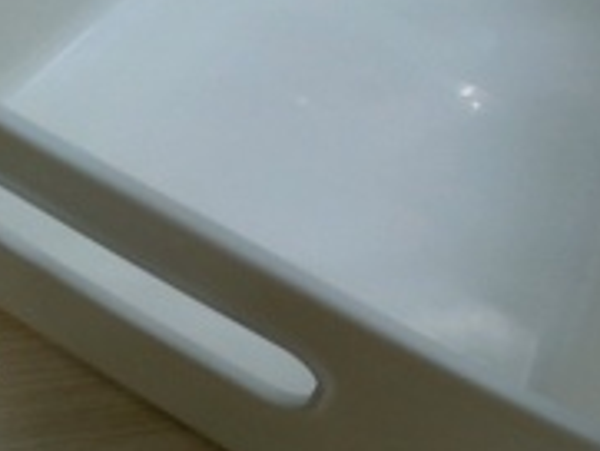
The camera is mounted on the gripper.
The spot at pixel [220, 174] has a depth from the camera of 21.4 cm.
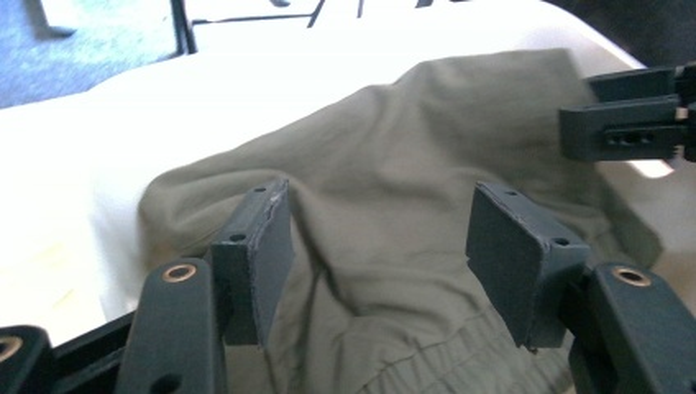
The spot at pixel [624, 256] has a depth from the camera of 19.7 cm.
